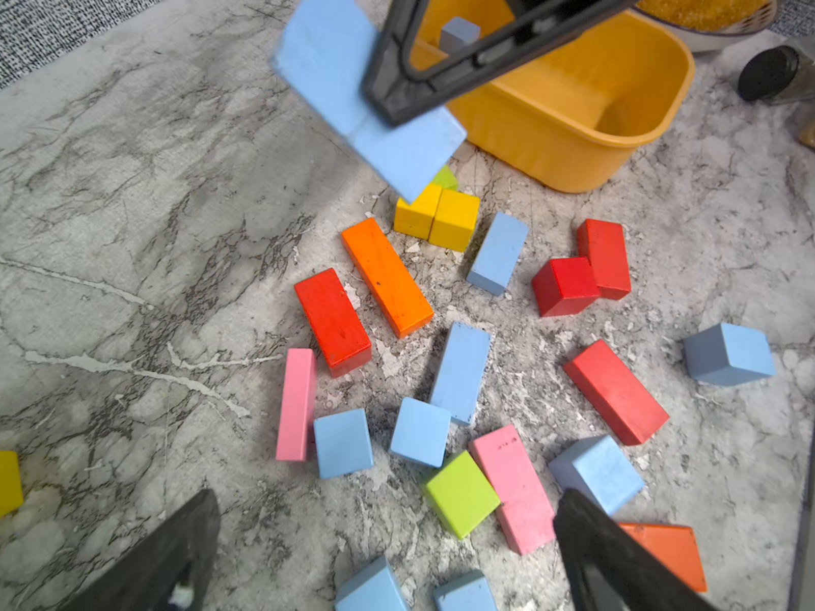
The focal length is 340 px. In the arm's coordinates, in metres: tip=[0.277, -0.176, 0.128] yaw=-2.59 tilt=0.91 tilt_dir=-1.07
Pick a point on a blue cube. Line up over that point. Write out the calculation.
Blue cube: at (345, 454)
Where the gripper would land: (368, 493)
Error right in the image: about -0.014 m
Error up in the image: about 0.018 m
Image right, in the arm's axes = (cos(yaw), sin(yaw)) = (cos(-2.59), sin(-2.59)) = (-0.852, -0.524)
Image up, in the arm's axes = (-sin(yaw), cos(yaw)) = (0.524, -0.852)
Move = error right * image right + error up * image up = -0.014 * (-0.852, -0.524) + 0.018 * (0.524, -0.852) = (0.021, -0.008) m
New position = tip + move = (0.277, -0.176) + (0.021, -0.008) = (0.298, -0.184) m
Distance to move = sqrt(0.021^2 + (-0.008)^2) = 0.022 m
Already lined up (within 0.02 m)? 0.022 >= 0.02, so no
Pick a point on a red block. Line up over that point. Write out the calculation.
Red block: at (613, 389)
Where the gripper would land: (368, 493)
Error right in the image: about 0.153 m
Error up in the image: about 0.056 m
Image right, in the arm's axes = (cos(yaw), sin(yaw)) = (cos(-2.59), sin(-2.59)) = (-0.852, -0.524)
Image up, in the arm's axes = (-sin(yaw), cos(yaw)) = (0.524, -0.852)
Move = error right * image right + error up * image up = 0.153 * (-0.852, -0.524) + 0.056 * (0.524, -0.852) = (-0.101, -0.128) m
New position = tip + move = (0.277, -0.176) + (-0.101, -0.128) = (0.176, -0.304) m
Distance to move = sqrt((-0.101)^2 + (-0.128)^2) = 0.163 m
Already lined up (within 0.02 m)? 0.163 >= 0.02, so no
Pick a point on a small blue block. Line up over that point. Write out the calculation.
Small blue block: at (728, 353)
Where the gripper would land: (368, 493)
Error right in the image: about 0.225 m
Error up in the image: about 0.075 m
Image right, in the arm's axes = (cos(yaw), sin(yaw)) = (cos(-2.59), sin(-2.59)) = (-0.852, -0.524)
Image up, in the arm's axes = (-sin(yaw), cos(yaw)) = (0.524, -0.852)
Move = error right * image right + error up * image up = 0.225 * (-0.852, -0.524) + 0.075 * (0.524, -0.852) = (-0.152, -0.182) m
New position = tip + move = (0.277, -0.176) + (-0.152, -0.182) = (0.125, -0.358) m
Distance to move = sqrt((-0.152)^2 + (-0.182)^2) = 0.237 m
Already lined up (within 0.02 m)? 0.237 >= 0.02, so no
